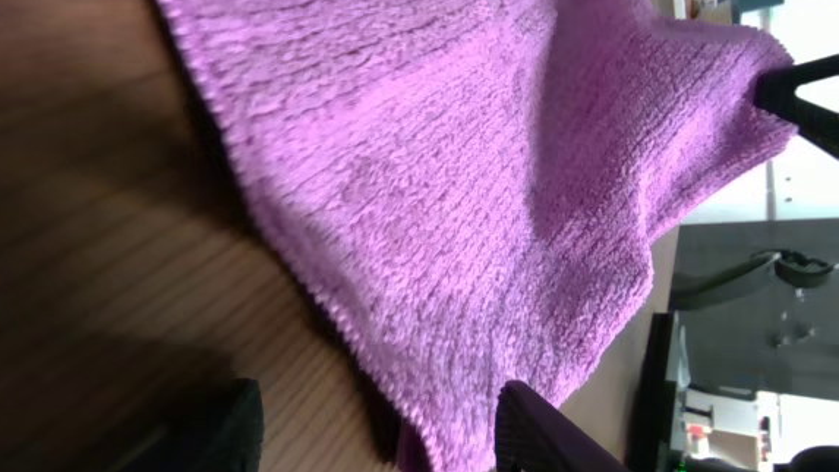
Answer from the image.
If the hand keeps moving straight where it points, how far until the fingertips are level with the fuzzy cloth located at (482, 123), in inches? Number only. 4.5
I'd like to know the vertical offset, gripper frame, from my fingers' line to the fuzzy cloth. Use inches. 1.1 up
What left-right shift would put the TCP in line with the fuzzy cloth, in inches? 1.7 to the right
